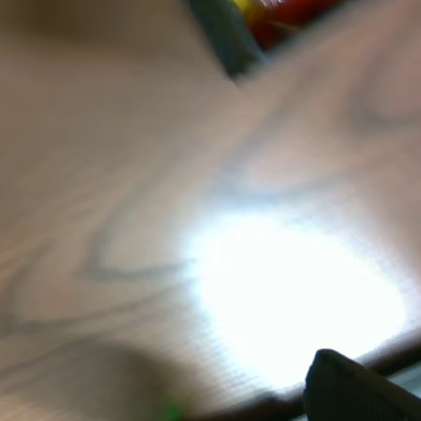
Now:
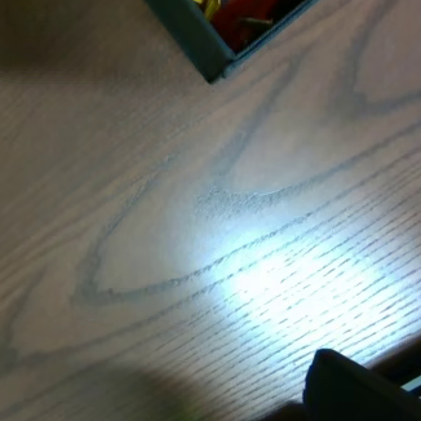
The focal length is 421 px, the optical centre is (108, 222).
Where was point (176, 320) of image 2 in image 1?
[170, 304]
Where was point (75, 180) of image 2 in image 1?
[92, 159]
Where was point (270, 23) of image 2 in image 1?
[296, 29]
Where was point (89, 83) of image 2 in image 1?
[117, 68]
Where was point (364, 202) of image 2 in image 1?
[360, 211]
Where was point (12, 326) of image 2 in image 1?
[13, 292]
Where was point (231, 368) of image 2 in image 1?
[217, 355]
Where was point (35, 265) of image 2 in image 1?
[43, 236]
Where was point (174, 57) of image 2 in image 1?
[200, 53]
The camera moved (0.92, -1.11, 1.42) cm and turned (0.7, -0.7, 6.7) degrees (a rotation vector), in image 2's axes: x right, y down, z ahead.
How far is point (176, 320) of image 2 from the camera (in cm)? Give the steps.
In image 1: (170, 304)
Lens distortion: small
Corrected for the turn = (170, 304) rotated by (-0.7, 0.7, -6.7) degrees = (185, 301)
Disparity in y = 301 - 320 = -19 px
Pixels from centre = 301 - 222 = 79 px
Depth = (focal length × move down - pixels from centre × move ahead) / disparity = (421 × (-1.11) - 79 × 1.42) / (-19) = (-467.31 - 112.18) / (-19) = -579.49 / (-19) = 30.5 cm
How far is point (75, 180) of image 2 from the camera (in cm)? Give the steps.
In image 1: (92, 159)
Lens distortion: small
Corrected for the turn = (92, 159) rotated by (-0.7, 0.7, -6.7) degrees = (90, 166)
Disparity in x = 90 - 75 = 15 px
Pixels from centre = 90 - 108 = -18 px
Depth = (focal length × move right - pixels from centre × move ahead) / disparity = (421 × 0.92 - (-18) × 1.42) / 15 = (387.32 - (-25.56)) / 15 = 412.88 / 15 = 27.5 cm
